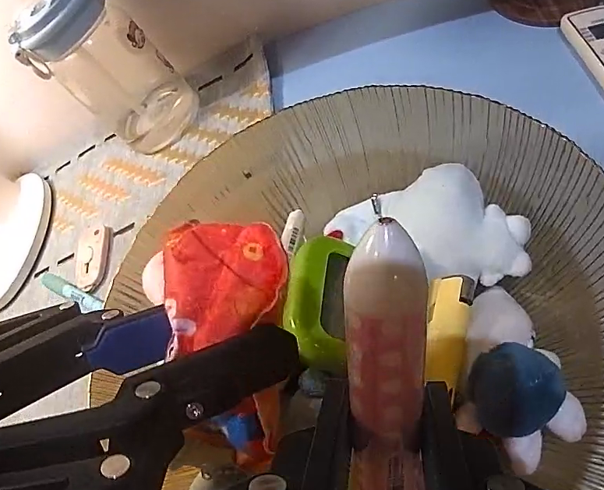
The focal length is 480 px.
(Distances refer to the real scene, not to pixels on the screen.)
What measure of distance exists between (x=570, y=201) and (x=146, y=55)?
325 millimetres

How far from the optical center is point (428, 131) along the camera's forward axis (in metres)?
0.233

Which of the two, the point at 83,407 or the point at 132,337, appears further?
the point at 83,407

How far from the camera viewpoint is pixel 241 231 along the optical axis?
150mm

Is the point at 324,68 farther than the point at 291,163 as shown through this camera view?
Yes

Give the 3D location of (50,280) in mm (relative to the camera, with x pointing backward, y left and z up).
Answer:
(-396, 232, -28)

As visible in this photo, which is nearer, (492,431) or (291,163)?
(492,431)

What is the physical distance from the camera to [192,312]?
145 millimetres

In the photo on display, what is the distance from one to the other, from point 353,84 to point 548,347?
234 mm

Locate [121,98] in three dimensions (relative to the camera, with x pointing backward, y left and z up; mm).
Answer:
(-371, 155, 122)

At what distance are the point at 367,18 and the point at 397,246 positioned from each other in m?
0.354

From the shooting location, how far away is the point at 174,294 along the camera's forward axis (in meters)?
0.148

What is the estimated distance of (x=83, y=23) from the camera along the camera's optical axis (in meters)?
0.294

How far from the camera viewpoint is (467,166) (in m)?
0.228

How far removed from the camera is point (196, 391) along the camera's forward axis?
0.118m

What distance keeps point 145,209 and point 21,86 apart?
21.1 centimetres

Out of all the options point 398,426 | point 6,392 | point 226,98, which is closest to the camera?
point 398,426

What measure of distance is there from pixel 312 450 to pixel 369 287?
1.38 inches

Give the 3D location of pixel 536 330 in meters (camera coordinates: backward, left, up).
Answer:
(-0.208, -0.111, -0.041)

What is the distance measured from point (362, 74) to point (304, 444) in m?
0.307

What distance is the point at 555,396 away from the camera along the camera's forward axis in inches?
6.02

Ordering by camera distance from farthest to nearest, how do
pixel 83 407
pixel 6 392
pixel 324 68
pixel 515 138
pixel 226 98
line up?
pixel 226 98, pixel 324 68, pixel 83 407, pixel 515 138, pixel 6 392

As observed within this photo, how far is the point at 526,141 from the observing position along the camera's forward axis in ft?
0.642
